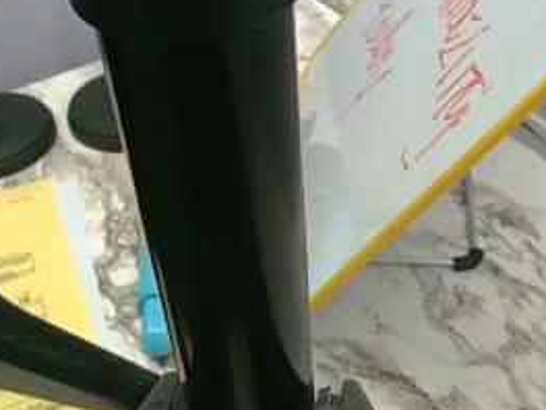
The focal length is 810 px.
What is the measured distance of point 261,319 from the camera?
95 millimetres

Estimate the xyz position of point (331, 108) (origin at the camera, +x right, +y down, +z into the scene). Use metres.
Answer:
(0.044, -0.070, 0.615)

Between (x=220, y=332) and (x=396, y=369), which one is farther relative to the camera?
(x=396, y=369)

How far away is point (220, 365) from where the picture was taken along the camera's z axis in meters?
0.098

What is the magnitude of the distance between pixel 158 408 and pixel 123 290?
1.549ft

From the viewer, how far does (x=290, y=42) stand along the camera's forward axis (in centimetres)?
8.0

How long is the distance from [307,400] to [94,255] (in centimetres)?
52.4

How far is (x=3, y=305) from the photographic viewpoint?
0.152 metres

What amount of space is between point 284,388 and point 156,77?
4.5cm

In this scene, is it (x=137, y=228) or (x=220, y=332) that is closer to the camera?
(x=220, y=332)

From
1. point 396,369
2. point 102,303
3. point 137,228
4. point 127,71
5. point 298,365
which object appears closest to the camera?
point 127,71

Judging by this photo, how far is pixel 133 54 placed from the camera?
0.076m

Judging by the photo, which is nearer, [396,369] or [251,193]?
[251,193]

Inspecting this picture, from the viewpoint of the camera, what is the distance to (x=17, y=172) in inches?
27.51

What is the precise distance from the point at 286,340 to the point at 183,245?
0.020m

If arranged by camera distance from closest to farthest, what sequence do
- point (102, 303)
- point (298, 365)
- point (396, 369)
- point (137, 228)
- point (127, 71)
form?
point (127, 71) < point (298, 365) < point (396, 369) < point (102, 303) < point (137, 228)

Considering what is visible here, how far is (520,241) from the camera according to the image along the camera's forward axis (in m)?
0.595

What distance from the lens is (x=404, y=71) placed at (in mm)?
520

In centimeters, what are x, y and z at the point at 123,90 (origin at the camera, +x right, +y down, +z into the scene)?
(-1.4, -1.1, 8.0)

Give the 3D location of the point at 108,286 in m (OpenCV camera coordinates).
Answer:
(-0.118, 0.060, 0.589)

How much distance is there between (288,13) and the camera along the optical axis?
0.254ft

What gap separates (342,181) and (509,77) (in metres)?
0.152
